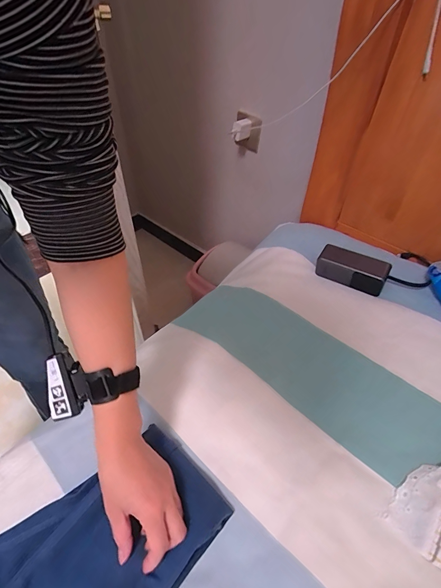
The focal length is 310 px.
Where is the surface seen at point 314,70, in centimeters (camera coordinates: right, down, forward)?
(21.8, -52.0, 71.8)

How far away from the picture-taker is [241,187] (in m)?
1.20

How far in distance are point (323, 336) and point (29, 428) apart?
99.9 cm

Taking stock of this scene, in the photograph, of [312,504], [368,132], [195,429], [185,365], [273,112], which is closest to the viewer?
[312,504]

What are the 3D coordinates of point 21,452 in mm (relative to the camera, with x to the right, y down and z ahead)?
(-290, 232, 450)

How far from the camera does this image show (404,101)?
0.59m

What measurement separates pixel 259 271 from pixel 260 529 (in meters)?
0.44

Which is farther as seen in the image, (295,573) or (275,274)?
(275,274)

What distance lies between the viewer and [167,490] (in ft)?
1.11

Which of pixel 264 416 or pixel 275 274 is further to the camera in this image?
pixel 275 274

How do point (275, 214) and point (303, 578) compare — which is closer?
point (303, 578)

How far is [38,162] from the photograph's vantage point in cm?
21.6

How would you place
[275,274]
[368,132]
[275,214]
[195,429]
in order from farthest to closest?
1. [275,214]
2. [368,132]
3. [275,274]
4. [195,429]

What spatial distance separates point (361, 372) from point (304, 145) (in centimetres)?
62.5

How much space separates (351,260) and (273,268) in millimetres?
155

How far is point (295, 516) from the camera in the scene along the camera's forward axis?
1.239ft

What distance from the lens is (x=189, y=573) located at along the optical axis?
0.34 metres

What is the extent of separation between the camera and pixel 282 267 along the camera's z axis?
0.65 metres

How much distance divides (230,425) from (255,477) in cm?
7.3

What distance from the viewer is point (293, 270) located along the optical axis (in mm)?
651

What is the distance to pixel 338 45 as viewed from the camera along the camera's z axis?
0.60 m

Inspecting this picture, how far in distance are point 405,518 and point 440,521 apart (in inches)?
1.39

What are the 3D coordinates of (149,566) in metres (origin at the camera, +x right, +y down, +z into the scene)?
(-0.074, 0.285, 0.323)
